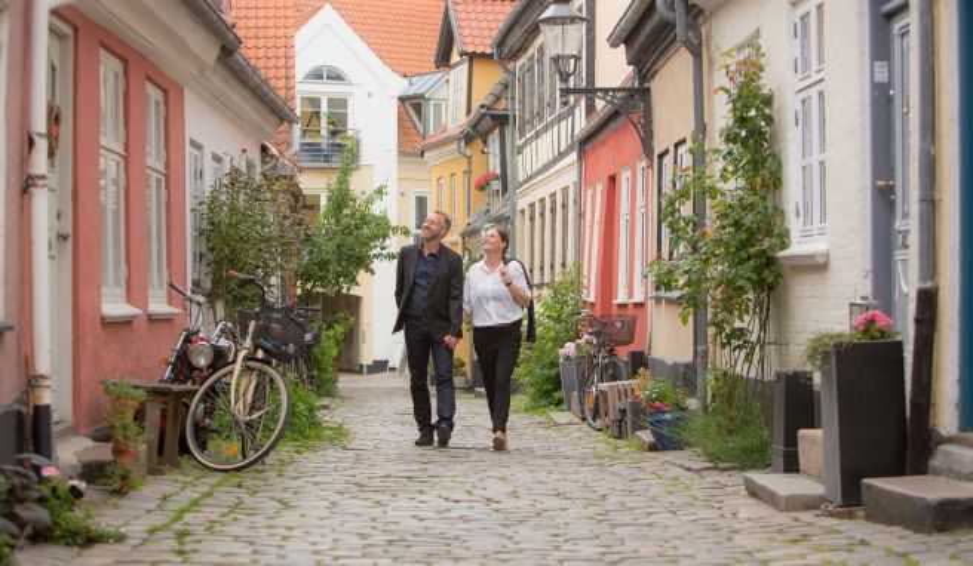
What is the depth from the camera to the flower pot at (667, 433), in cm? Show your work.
Edge pixels: (666, 410), (666, 450)
Physical size across the line of sight ~ 30.2 cm
Size in the image = 450 - 410 = 40 px
Focal length ~ 1720 px
Depth = focal length * physical size / size in the image = 1720 * 30.2 / 40 = 1298.6 cm
